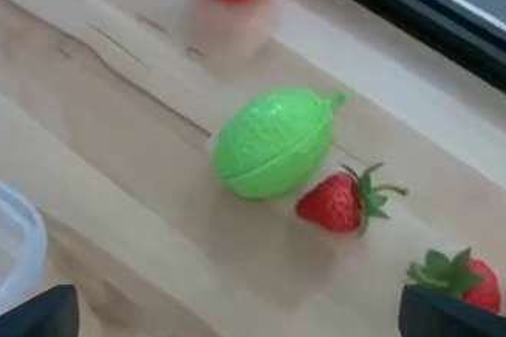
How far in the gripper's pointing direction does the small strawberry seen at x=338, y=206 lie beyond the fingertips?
143 mm
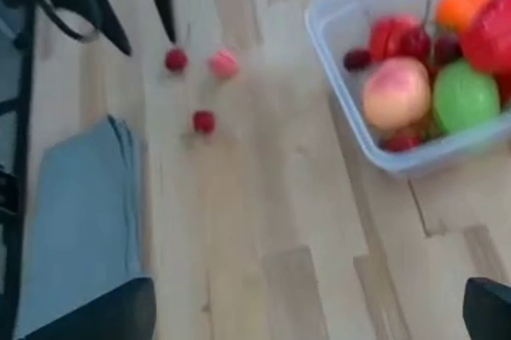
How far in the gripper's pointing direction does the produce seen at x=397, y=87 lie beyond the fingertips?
265 mm
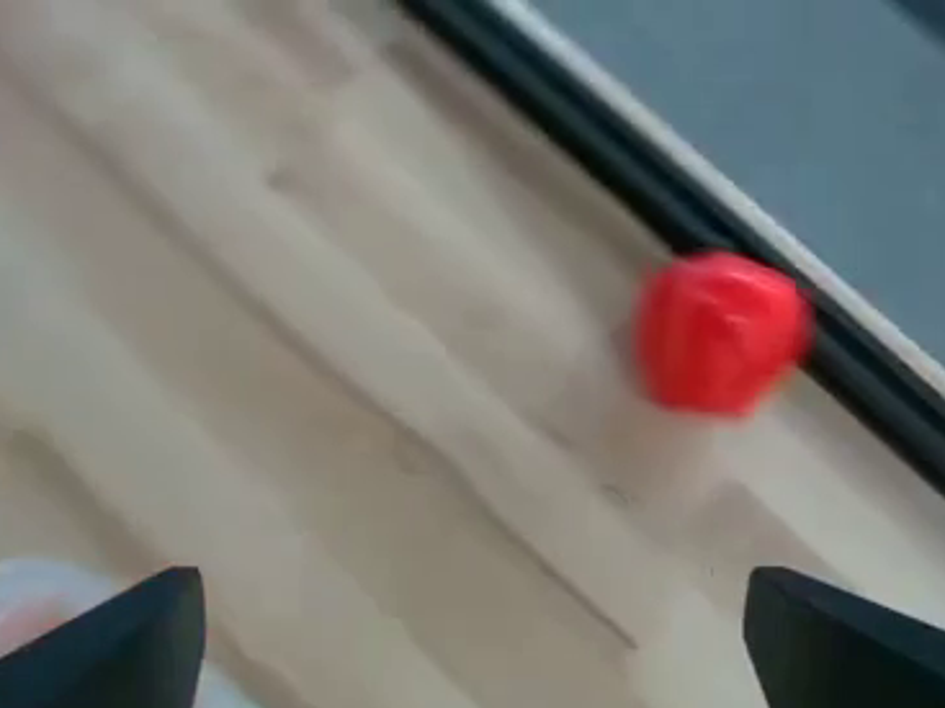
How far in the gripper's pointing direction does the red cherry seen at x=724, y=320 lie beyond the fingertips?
190 mm
